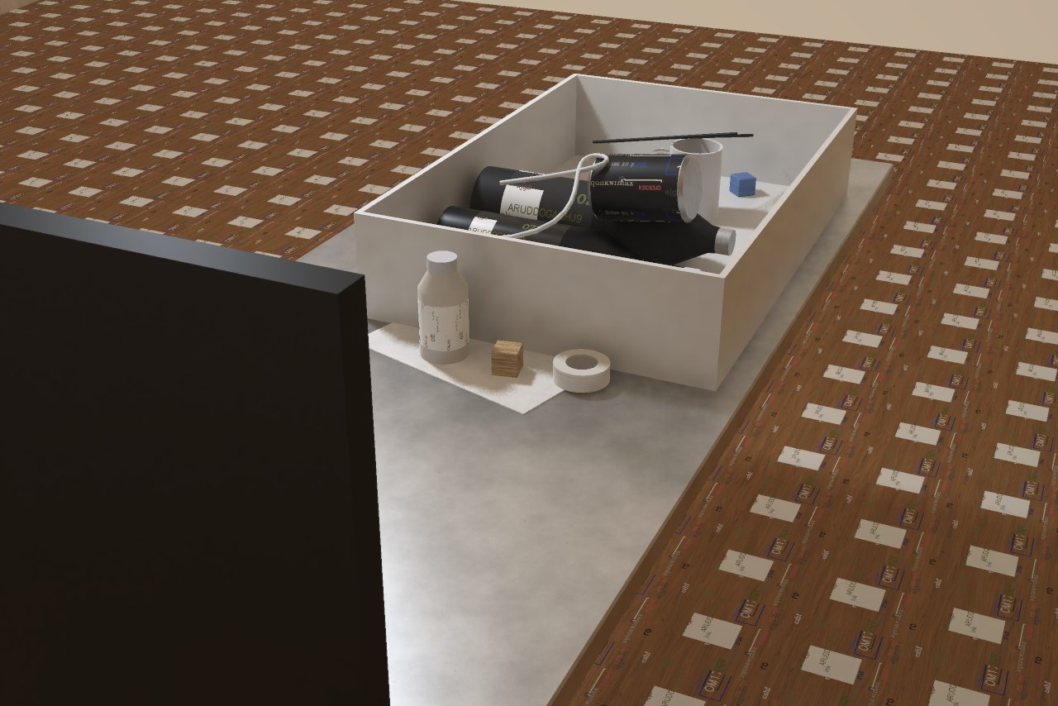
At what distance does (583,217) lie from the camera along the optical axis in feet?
4.906

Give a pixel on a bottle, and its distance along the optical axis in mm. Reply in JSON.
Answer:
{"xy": [443, 311], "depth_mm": 1280}

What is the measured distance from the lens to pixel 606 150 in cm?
186.2

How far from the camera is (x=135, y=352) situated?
0.556 metres

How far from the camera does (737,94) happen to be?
1.748 metres

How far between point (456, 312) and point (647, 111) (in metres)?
0.647

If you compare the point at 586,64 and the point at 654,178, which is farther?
the point at 586,64

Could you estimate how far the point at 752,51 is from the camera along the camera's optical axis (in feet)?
18.241

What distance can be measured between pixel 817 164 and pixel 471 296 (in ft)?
1.531

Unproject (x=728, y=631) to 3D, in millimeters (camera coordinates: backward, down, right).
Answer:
(-2159, 462, 332)

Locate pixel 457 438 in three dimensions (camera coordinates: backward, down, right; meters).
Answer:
(-1.182, 0.078, -0.065)

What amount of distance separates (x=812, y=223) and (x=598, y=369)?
0.438 m

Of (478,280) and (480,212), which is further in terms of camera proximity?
(480,212)

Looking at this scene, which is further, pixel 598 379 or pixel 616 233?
pixel 616 233

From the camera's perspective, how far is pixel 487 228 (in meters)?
1.445

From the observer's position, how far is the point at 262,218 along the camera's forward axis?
12.502 ft

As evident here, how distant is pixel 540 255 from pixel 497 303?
7.8cm

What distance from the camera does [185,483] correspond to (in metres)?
0.578
